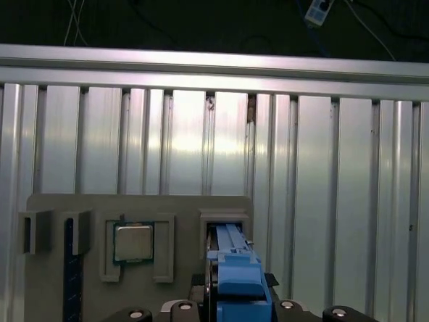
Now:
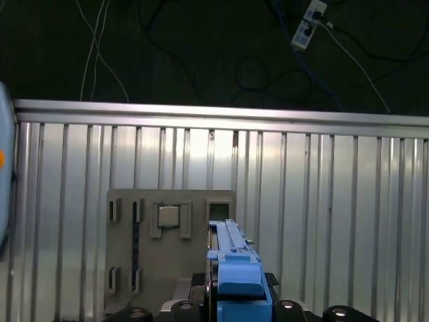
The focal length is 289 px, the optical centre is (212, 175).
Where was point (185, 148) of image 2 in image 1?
[165, 125]
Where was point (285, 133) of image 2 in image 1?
[337, 98]
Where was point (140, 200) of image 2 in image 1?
[80, 215]
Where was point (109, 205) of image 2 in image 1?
[24, 225]
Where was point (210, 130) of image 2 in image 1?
[208, 93]
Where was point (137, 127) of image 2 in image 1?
[81, 87]
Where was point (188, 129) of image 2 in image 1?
[170, 91]
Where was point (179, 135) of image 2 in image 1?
[154, 101]
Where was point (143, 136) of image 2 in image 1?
[91, 104]
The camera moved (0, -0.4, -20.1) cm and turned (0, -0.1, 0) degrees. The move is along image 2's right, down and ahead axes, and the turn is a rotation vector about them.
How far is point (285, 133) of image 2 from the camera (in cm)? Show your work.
Same point in image 1: (337, 98)
Lens distortion: small
Corrected for the turn = (337, 98) rotated by (0, 0.1, 0) degrees = (338, 98)
Parallax in x = 338 - 285 = 53 px
Pixels from centre = 338 - 212 = 126 px
Depth = (focal length * move right - pixels from centre * move ahead) / parallax = (289 * 0 - 126 * (-20.1)) / 53 = (0 - (-2532.6)) / 53 = 2532.6 / 53 = 47.8 cm
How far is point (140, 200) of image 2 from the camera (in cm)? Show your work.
Same point in image 1: (80, 215)
Lens distortion: small
Corrected for the turn = (80, 215) rotated by (0, 0.1, 0) degrees = (81, 215)
Parallax in x = 81 - 140 = -59 px
Pixels from centre = 81 - 212 = -131 px
Depth = (focal length * move right - pixels from centre * move ahead) / parallax = (289 * 0 - (-131) * (-20.1)) / (-59) = (0 - 2633.1) / (-59) = -2633.1 / (-59) = 44.6 cm
